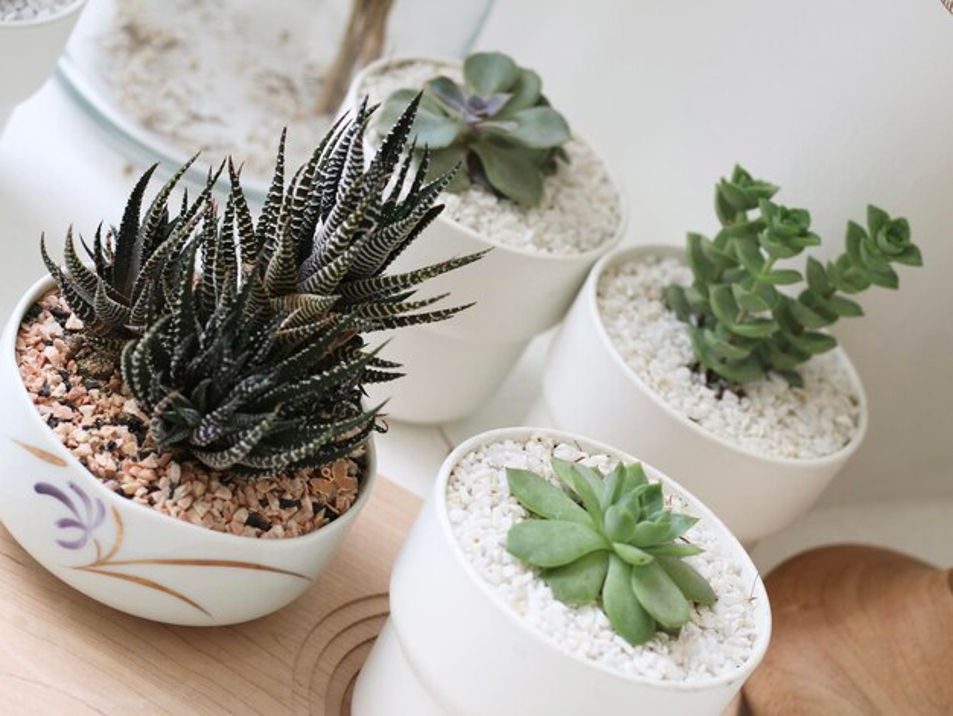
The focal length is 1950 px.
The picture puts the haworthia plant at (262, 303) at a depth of 0.561 meters.
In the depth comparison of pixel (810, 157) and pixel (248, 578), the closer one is pixel (248, 578).
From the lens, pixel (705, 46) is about 0.795 meters away.
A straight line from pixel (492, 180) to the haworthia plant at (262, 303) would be 0.160 meters long.
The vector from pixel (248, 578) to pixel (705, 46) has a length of 0.340 meters.
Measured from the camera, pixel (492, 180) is 0.698 meters away.
